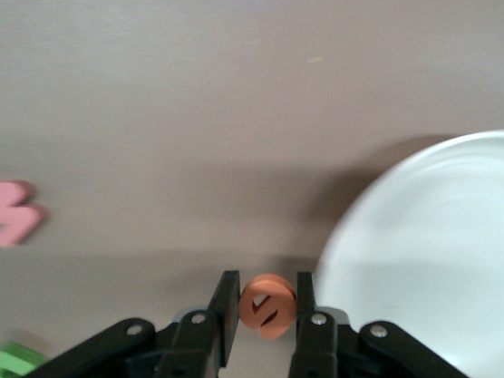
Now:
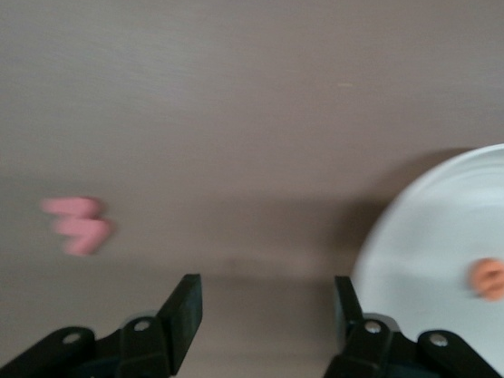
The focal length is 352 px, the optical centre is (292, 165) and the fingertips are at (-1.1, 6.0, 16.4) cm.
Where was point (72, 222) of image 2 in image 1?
out of view
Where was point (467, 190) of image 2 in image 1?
[444, 180]
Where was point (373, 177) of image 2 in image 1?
[347, 161]
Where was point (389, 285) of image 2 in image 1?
[357, 276]
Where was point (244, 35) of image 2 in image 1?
out of view
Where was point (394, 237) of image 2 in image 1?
[365, 228]
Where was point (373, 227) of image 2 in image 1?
[345, 214]
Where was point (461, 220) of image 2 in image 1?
[436, 210]
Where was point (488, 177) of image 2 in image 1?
[468, 166]
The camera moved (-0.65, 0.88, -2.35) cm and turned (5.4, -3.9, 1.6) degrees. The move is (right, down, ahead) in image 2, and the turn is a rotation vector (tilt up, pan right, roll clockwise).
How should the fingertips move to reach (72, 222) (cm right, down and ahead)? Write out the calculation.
Same point in image 1: out of view, so can't triangulate
Depth ≈ 20.5 cm
Right of the camera ≈ -13.0 cm
Down from the camera ≈ 3.4 cm
From the fingertips = (right, down, depth) - fingertips = (-13.0, 3.4, 20.5) - (-1.1, 6.0, 16.4) = (-11.9, -2.6, 4.1) cm
Between the fingers? no
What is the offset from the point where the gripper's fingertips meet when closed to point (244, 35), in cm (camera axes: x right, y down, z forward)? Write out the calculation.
Same point in image 1: out of view, so can't triangulate
Depth ≈ 21.2 cm
Right of the camera = (x - centre x) * depth / focal length = (244 - 292) * 21.2 / 352 = -2.9 cm
Down from the camera = (y - centre y) * depth / focal length = (35 - 165) * 21.2 / 352 = -7.8 cm
From the fingertips = (right, down, depth) - fingertips = (-2.9, -7.8, 21.2) - (-1.1, 6.0, 16.4) = (-1.8, -13.8, 4.8) cm
Between the fingers? no
